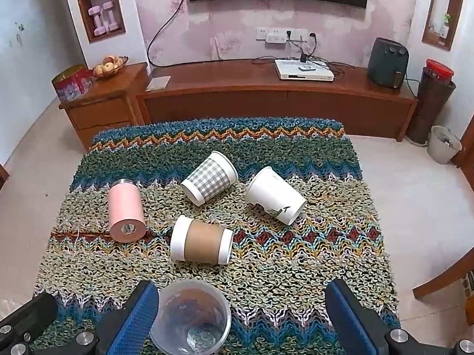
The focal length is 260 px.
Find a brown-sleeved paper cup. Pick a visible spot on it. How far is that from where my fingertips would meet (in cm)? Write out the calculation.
Where the fingertips would meet: at (245, 285), depth ~ 12.9 cm
Brown-sleeved paper cup: at (201, 240), depth ~ 36.6 cm
Ahead = object depth - fingertip depth = 36.6 - 12.9 = 23.7 cm
Right of the fingertips ~ -6.1 cm
Down from the fingertips ~ 0.1 cm
Total distance = sqrt(ahead**2 + right**2 + down**2) = sqrt(23.7**2 + (-6.1)**2 + 0.1**2) = 24.5 cm
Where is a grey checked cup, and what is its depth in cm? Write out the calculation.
Pixel: (209, 177)
Edges: (190, 200), (230, 161)
Apparent span = sqrt((230 - 190)**2 + (200 - 161)**2) = 56 px
Actual span ~ 9.6 cm
Distance = focal length * actual span / apparent span = 260 * 9.6 / 56 = 44.6 cm
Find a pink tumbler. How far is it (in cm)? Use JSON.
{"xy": [125, 212], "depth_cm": 39.6}
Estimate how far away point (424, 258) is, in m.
1.080
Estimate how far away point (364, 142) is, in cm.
156.1
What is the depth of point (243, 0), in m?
1.181
